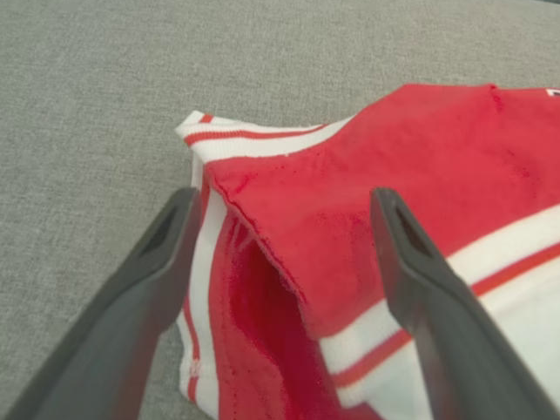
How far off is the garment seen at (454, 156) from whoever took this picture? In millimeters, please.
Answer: Roughly 132 mm.
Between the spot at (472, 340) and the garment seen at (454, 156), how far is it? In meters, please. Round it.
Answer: 0.08 m
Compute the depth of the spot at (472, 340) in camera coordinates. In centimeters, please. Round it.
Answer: Its depth is about 7 cm.
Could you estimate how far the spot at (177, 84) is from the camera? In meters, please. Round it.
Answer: About 0.22 m from the camera.
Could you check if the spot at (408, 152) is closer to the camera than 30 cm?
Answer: yes
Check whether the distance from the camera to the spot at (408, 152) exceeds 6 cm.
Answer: yes
